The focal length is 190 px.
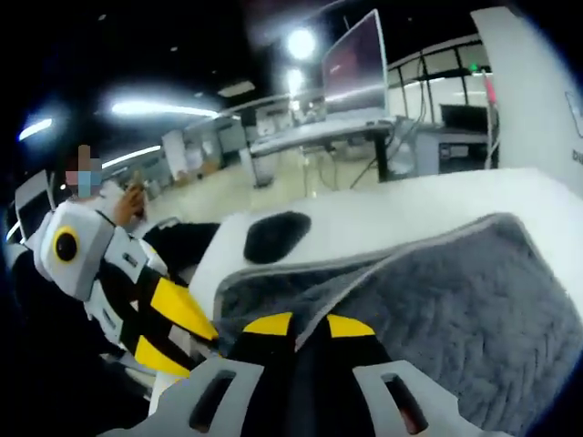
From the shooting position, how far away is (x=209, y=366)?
4.9 cm

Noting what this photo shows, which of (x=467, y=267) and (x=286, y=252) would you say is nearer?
(x=467, y=267)

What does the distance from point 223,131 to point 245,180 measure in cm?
158.4

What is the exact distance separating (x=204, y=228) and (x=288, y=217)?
0.620 meters

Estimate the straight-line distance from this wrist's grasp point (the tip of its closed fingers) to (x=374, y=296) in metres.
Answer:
0.046

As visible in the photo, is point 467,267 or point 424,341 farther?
point 467,267

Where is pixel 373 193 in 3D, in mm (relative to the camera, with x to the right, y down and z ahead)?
(121, -59, 324)

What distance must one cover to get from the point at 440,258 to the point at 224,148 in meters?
4.761

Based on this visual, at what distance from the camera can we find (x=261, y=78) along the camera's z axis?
10.944 ft

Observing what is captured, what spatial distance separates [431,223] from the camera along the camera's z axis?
211 mm

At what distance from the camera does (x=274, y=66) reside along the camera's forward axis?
10.154 ft

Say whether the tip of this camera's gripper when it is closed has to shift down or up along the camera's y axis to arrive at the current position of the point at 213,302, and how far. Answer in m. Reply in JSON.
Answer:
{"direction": "down", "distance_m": 0.021}

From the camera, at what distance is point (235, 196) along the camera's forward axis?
3.069 m

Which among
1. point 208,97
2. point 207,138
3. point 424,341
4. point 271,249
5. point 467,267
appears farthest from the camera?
point 207,138

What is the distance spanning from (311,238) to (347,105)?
36.6 cm

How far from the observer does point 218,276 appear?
20.6 cm

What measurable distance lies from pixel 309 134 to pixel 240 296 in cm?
24.9

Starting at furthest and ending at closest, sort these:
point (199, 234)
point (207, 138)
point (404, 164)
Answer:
point (207, 138)
point (404, 164)
point (199, 234)

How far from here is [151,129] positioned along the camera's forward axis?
3087 mm

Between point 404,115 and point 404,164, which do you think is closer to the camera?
point 404,164

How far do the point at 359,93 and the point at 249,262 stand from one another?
1.295 feet

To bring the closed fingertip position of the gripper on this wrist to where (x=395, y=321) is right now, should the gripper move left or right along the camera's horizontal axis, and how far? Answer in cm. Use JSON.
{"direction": "right", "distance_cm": 5.4}

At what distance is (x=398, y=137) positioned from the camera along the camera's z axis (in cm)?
184.4

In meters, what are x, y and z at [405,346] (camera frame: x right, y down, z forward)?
(0.066, 0.079, 0.096)

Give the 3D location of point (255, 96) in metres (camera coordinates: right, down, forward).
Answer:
(-1.148, -3.071, 3.677)

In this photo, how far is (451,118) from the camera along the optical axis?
2124 mm

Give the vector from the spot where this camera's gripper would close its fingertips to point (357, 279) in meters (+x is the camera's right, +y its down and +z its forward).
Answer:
(0.030, -0.014, 0.017)
